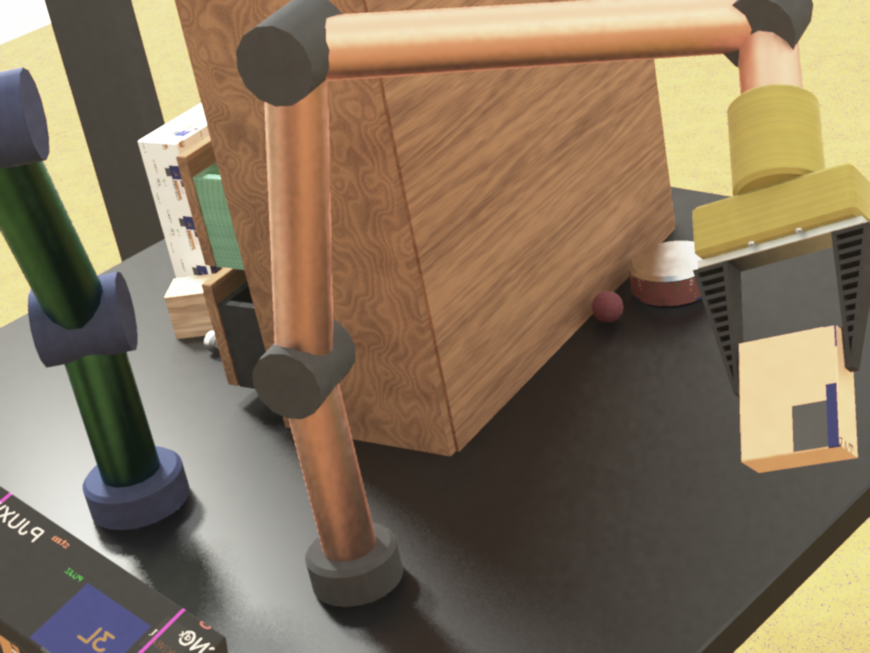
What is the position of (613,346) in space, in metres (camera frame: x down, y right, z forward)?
(0.019, 0.169, 1.572)

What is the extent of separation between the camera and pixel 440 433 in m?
1.443

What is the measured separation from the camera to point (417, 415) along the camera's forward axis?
1.448 metres

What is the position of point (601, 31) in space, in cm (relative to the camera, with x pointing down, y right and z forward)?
(-19.9, 11.3, 112.6)

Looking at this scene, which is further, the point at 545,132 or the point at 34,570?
the point at 545,132

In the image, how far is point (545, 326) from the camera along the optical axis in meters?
1.561

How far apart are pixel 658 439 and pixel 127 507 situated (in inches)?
17.97

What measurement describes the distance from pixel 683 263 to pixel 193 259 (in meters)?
0.522

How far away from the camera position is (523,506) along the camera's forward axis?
1.361m

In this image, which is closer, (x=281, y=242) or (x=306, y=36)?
(x=306, y=36)

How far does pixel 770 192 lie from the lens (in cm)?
110.6

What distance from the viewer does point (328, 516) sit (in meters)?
1.258

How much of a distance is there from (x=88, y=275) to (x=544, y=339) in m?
0.446

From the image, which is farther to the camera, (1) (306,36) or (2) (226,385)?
(2) (226,385)

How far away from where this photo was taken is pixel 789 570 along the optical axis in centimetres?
123.3

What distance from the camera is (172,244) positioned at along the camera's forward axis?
178.1 cm

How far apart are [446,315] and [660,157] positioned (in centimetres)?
41.9

